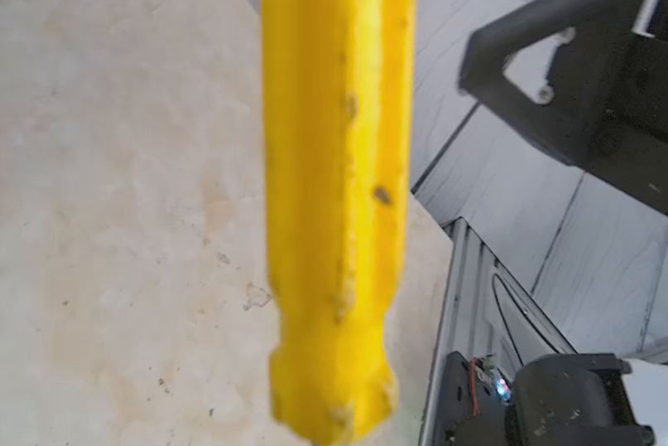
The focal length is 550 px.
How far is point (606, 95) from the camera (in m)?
0.19
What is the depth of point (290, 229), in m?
0.06
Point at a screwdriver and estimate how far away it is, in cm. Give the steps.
Location: (327, 273)
Edge pixels: (266, 203), (406, 203)
Size in pixels = 406 − 266 = 140 px
Actual size ≈ 1.6 cm
Depth = focal length × actual size / size in pixels = 550 × 1.6 / 140 = 6.3 cm
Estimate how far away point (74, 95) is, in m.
0.38
